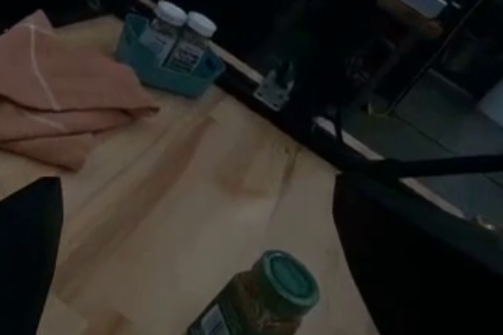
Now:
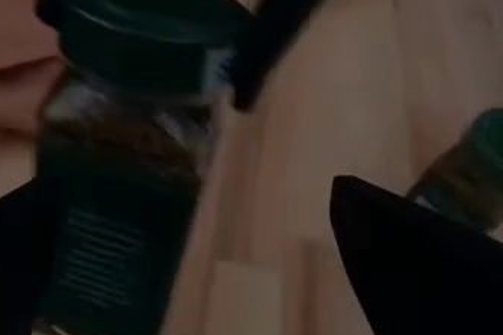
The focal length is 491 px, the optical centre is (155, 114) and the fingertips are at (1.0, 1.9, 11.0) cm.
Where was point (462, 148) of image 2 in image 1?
[253, 271]
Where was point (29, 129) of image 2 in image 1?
out of view
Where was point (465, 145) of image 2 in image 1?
[256, 269]
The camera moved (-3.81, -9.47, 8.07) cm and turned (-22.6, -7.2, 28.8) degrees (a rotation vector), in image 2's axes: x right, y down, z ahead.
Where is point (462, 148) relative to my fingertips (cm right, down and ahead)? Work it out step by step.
Match in image 1: (253, 271)
Lens distortion: small
Without the rotation = (253, 271) rotated by (22.6, 7.2, -28.8) degrees = (331, -1)
Disparity in y = -1 - 148 = -149 px
Pixels from centre = -1 - 114 = -115 px
Depth = (focal length · move down - pixels from centre · move ahead) / disparity = (491 · (-9.47) - (-115) · 8.07) / (-149) = (-4649.77 - (-928.05)) / (-149) = -3721.72 / (-149) = 25.0 cm
Right of the camera ≈ 15.8 cm
Down from the camera ≈ 1.7 cm
Offset = (right, down, depth) - fingertips = (15.8, 1.7, 25.0) - (1.0, 1.9, 11.0) = (14.8, -0.2, 14.0) cm
Is that point where the fingertips would close? no
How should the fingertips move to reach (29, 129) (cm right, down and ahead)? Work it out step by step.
Match in image 1: out of view, so can't triangulate
Depth ≈ 35.2 cm
Right of the camera = (x - centre x) · depth / focal length = (29 - 155) · 35.2 / 491 = -9.0 cm
Down from the camera = (y - centre y) · depth / focal length = (129 - 114) · 35.2 / 491 = 1.1 cm
Offset = (right, down, depth) - fingertips = (-9.0, 1.1, 35.2) - (1.0, 1.9, 11.0) = (-10.0, -0.8, 24.2) cm
Is that point where the fingertips would close? no
